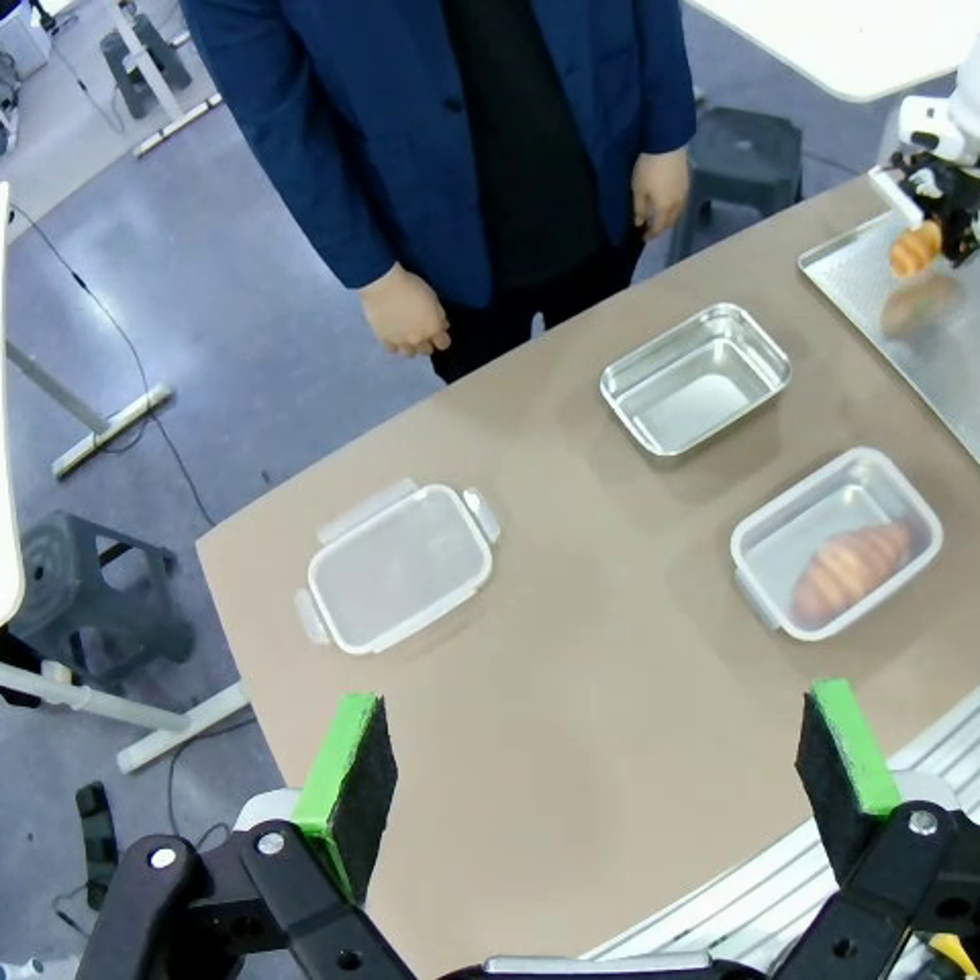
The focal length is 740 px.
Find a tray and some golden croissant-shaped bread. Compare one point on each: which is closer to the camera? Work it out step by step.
Tray: at (701, 376), depth ≈ 82.2 cm
Golden croissant-shaped bread: at (854, 562), depth ≈ 67.0 cm
Compare the depths: 67.0 < 82.2
Answer: golden croissant-shaped bread
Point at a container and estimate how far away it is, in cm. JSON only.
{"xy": [858, 491], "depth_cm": 74.1}
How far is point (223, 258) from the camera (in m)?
2.197
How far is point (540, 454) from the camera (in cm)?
79.4
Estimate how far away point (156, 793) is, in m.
1.536
